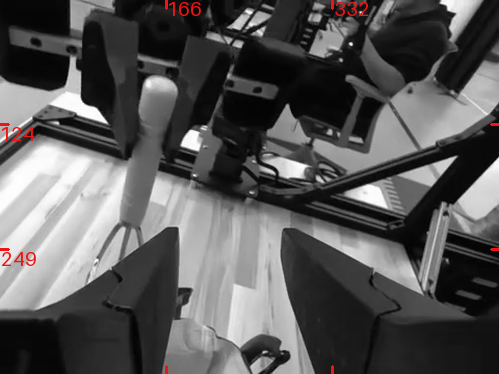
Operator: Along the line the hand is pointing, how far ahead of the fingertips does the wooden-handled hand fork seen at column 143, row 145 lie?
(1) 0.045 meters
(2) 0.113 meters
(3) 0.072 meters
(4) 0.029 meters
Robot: 3
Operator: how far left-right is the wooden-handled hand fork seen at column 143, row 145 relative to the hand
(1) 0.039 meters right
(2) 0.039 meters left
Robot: 2
